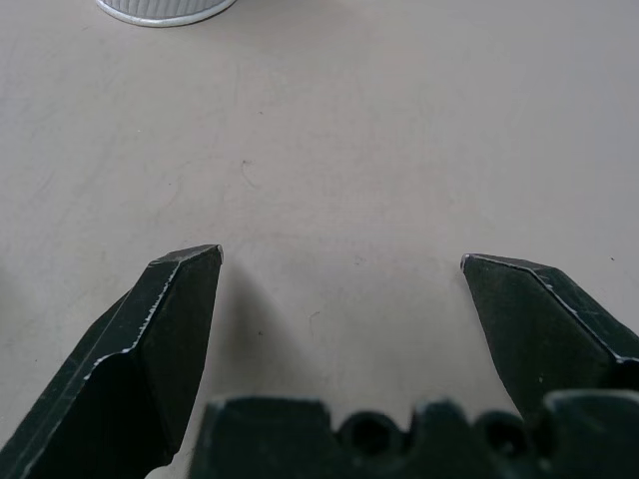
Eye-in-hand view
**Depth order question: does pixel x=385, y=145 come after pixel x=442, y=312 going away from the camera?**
Yes

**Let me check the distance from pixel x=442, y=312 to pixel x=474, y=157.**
~0.061 meters

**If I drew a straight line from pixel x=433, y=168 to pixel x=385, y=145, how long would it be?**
~0.018 meters

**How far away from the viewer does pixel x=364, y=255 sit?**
~0.115 meters

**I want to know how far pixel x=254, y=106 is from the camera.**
~0.143 meters

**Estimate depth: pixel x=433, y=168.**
~0.133 meters

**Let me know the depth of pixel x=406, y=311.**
~0.106 meters

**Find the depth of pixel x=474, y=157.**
~0.137 meters

